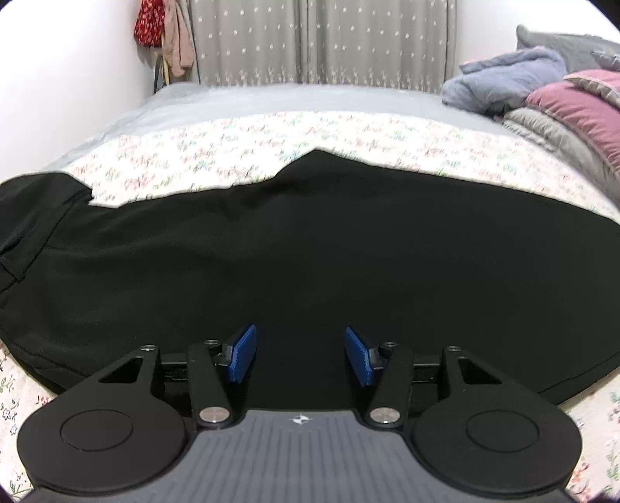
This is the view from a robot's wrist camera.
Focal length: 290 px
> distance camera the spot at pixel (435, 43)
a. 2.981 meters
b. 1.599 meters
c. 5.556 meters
b
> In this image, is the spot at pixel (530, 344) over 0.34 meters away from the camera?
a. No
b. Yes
a
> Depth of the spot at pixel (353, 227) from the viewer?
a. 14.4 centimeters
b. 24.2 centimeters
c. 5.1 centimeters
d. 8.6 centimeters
b
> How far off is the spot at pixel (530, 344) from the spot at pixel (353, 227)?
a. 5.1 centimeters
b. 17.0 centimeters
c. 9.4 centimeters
b
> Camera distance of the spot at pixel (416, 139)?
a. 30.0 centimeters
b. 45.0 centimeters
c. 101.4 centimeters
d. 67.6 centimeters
b
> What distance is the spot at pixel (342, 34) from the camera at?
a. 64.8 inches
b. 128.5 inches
a
